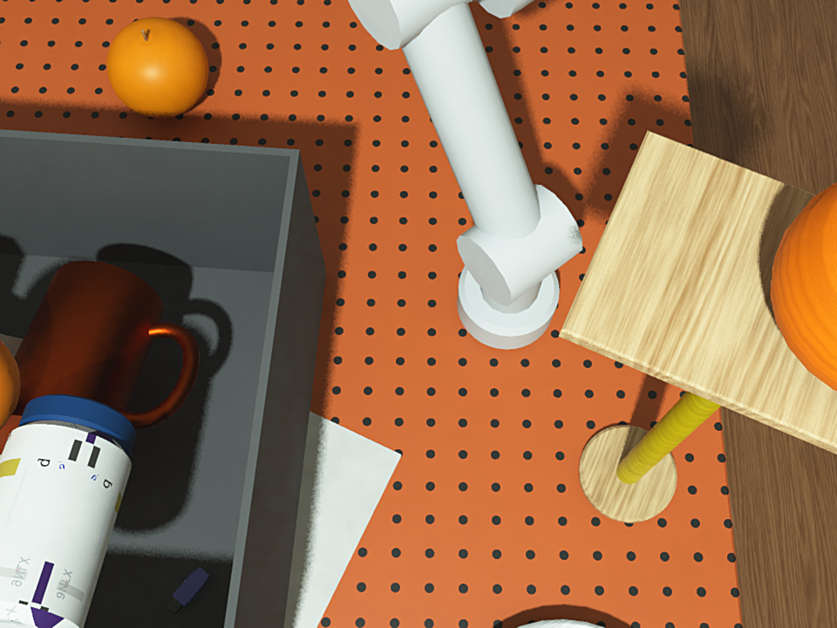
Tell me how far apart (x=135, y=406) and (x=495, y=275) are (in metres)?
0.266

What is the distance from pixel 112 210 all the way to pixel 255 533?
0.247 metres

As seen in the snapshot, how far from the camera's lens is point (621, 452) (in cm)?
63.4

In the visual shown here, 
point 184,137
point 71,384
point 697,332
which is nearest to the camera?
point 697,332

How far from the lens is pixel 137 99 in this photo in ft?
2.263

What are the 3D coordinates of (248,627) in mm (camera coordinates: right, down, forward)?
(-85, 156, 479)

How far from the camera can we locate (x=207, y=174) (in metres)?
0.556

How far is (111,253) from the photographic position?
67.5 centimetres

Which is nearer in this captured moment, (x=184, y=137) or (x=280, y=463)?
(x=280, y=463)

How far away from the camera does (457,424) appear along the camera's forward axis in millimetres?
649

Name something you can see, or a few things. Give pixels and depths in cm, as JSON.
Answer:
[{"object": "mug", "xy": [98, 343], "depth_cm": 55.9}, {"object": "jar", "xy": [59, 508], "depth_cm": 45.5}]

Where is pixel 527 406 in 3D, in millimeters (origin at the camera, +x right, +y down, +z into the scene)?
(75, 63, 654)

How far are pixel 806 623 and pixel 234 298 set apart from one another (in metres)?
0.968

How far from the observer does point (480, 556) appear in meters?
0.618

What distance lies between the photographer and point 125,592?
606mm

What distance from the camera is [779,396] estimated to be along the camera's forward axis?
0.336 meters

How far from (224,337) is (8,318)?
0.153 meters

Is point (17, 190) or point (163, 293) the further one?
point (163, 293)
